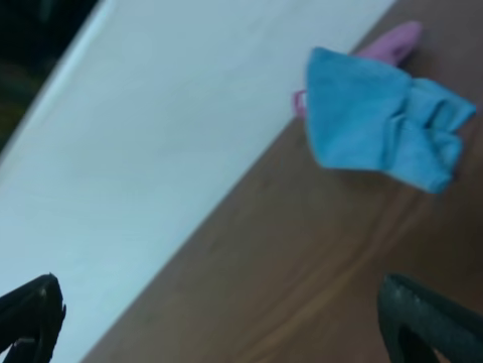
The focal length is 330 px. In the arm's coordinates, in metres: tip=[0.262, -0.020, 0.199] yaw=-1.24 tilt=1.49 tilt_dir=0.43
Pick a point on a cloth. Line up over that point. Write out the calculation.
Cloth: at (386, 116)
Where the gripper would land: below the picture
Error right in the picture ≈ 0.077 m
Error up in the picture ≈ 0.268 m
Picture right, in the arm's axes = (cos(yaw), sin(yaw)) = (cos(-1.24), sin(-1.24)) = (0.325, -0.946)
Picture up, in the arm's axes = (-sin(yaw), cos(yaw)) = (0.946, 0.325)
Move = error right × picture right + error up × picture up = 0.077 × (0.325, -0.946) + 0.268 × (0.946, 0.325) = (0.279, 0.014) m
New position = tip + move = (0.262, -0.020) + (0.279, 0.014) = (0.541, -0.006) m
Distance to move = √(0.279² + 0.014²) = 0.279 m
Lined up already (within 0.02 m)? 0.279 ≥ 0.02, so no
